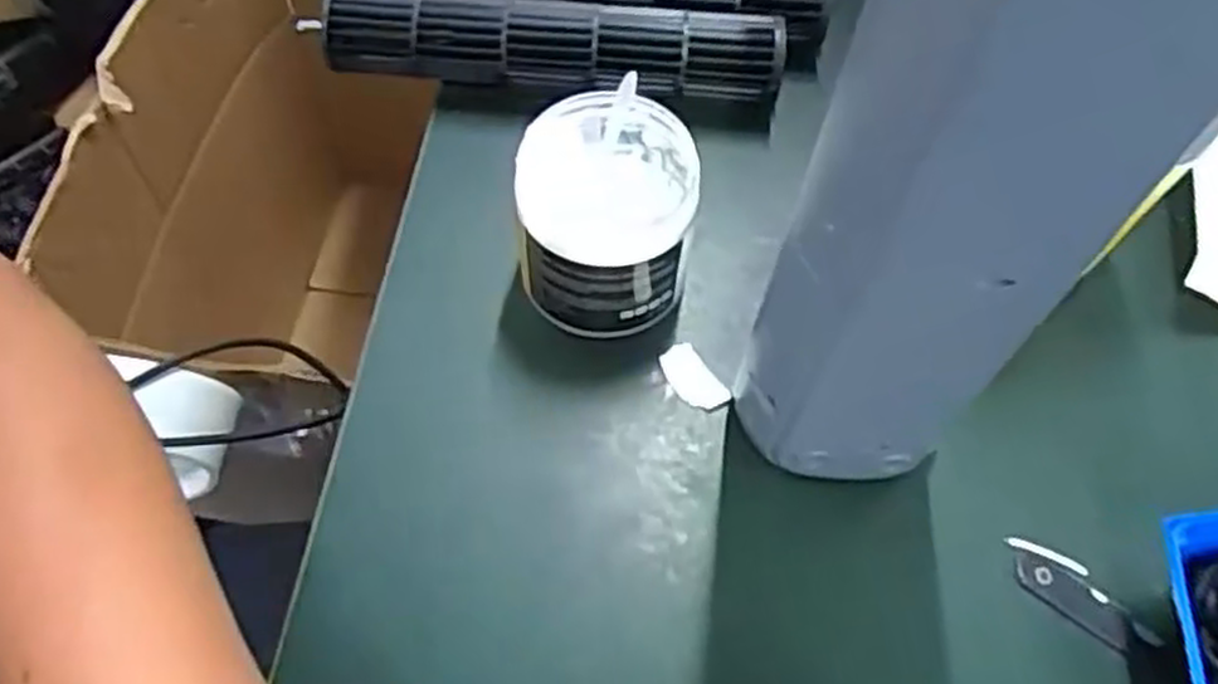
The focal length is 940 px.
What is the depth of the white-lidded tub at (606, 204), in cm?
40.0
